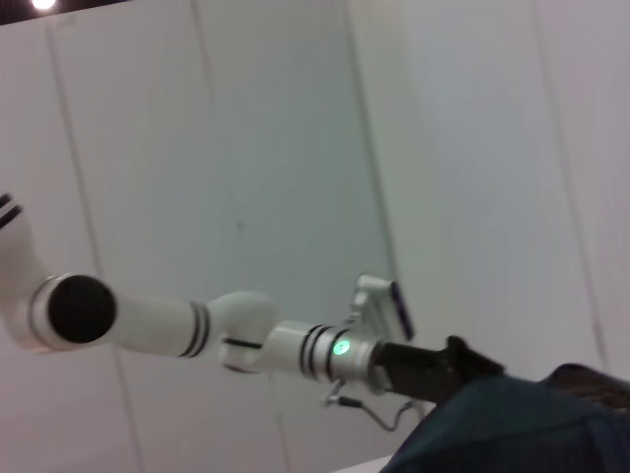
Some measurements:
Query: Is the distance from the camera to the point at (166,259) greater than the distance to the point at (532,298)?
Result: yep
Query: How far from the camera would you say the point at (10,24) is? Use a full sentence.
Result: From where the picture was taken, the point at (10,24) is about 1.45 m away.
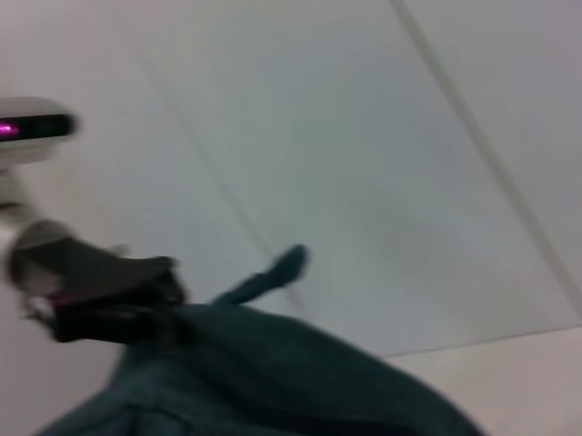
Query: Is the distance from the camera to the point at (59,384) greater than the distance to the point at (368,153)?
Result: yep
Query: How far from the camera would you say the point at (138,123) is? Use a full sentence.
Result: From where the picture was taken, the point at (138,123) is about 0.80 m away.
